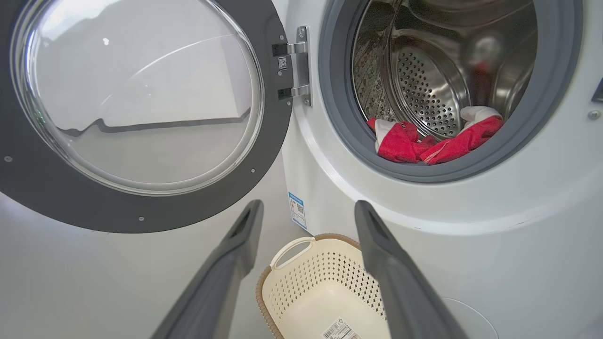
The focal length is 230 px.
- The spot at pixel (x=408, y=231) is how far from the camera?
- From where the picture was taken, the spot at pixel (x=408, y=231) is about 40.0 cm away.
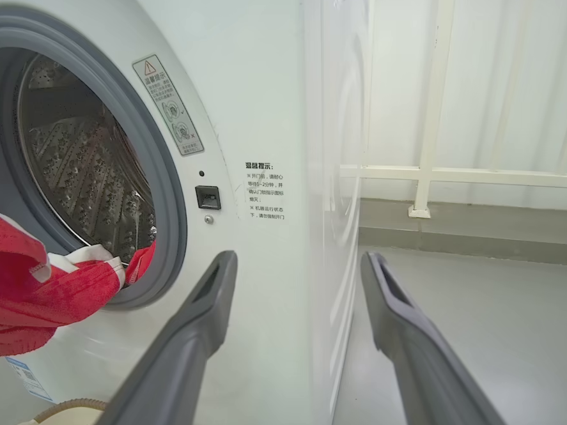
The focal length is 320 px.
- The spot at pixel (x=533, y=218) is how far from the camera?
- From where the picture was taken, the spot at pixel (x=533, y=218) is about 110.2 cm away.
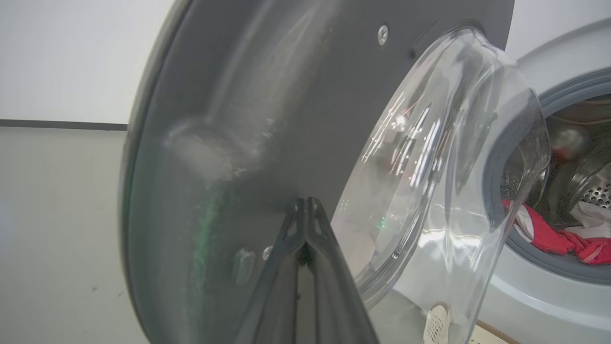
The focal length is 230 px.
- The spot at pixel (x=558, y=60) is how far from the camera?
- From where the picture was taken, the spot at pixel (x=558, y=60) is about 31.0 cm away.
